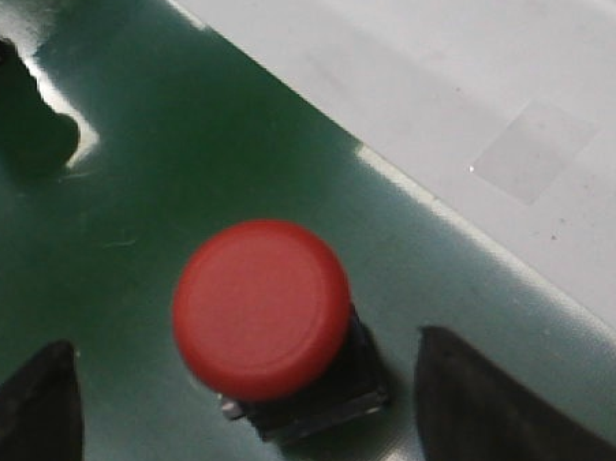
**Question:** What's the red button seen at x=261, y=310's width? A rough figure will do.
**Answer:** 0.04 m.

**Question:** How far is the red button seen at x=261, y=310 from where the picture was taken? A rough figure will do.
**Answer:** 0.15 m.

